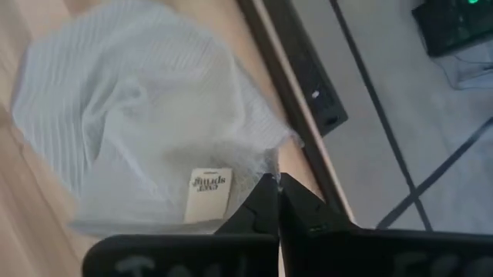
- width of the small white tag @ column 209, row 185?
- About 5.3 centimetres.
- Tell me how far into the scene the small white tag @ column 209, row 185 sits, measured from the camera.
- About 33.1 centimetres.
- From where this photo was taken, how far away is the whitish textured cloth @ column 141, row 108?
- About 31.0 centimetres.
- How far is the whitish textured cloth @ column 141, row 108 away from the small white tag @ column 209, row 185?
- About 13.0 centimetres.
